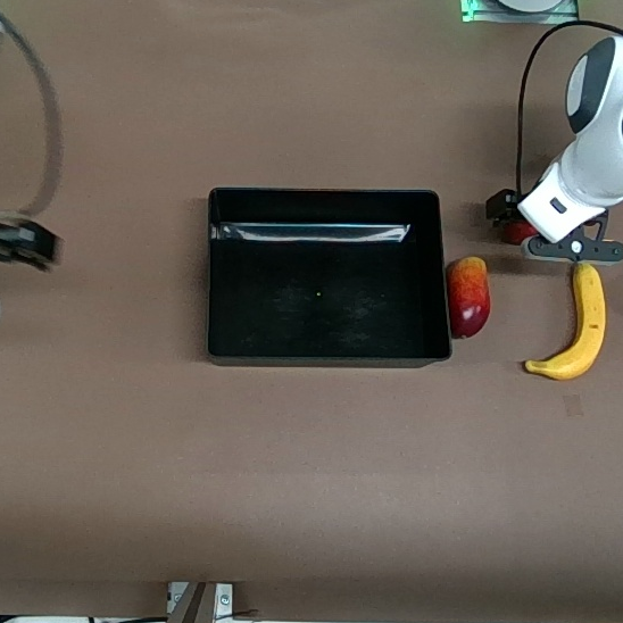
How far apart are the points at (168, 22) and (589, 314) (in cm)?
79.3
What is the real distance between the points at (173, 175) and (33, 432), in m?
0.44
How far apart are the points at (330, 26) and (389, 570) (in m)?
0.85
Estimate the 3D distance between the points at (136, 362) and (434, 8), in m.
0.78
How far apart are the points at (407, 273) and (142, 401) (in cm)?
43.3
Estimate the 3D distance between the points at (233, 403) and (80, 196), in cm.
39.7
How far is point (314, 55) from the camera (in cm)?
122.7
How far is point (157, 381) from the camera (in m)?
1.06
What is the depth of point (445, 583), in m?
0.97
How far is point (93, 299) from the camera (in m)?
1.10
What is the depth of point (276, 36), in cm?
123.2
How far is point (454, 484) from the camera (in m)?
1.01
